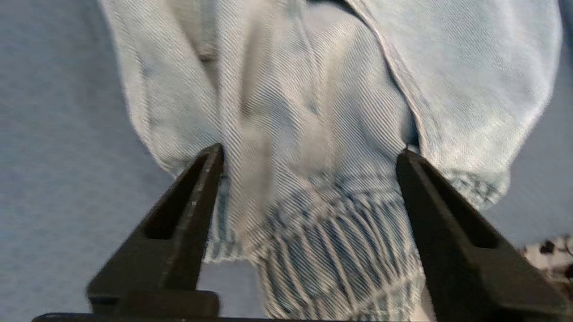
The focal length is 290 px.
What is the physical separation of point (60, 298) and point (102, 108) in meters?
0.11

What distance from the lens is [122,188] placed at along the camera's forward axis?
0.17 metres

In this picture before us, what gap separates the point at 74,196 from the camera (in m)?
0.16

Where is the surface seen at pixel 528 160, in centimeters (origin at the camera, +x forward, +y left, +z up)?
(26.6, -22.1, 0.4)

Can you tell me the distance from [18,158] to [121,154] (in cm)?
4.9

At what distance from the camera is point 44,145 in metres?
0.15

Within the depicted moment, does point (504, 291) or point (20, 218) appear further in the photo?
point (20, 218)

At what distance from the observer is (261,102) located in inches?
5.62

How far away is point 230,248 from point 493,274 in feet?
0.35

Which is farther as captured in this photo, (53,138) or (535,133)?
(535,133)

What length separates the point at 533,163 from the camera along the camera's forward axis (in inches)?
10.59

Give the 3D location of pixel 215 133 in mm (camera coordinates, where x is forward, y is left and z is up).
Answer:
(144, 36, 16)

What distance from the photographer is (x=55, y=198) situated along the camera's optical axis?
0.16 m

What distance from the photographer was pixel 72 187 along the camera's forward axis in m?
0.16

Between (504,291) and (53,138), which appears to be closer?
(504,291)

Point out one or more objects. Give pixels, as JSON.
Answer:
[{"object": "ribbed waistband", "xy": [335, 242]}]

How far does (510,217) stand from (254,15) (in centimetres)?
28.7

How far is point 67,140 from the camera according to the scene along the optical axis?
15.9cm
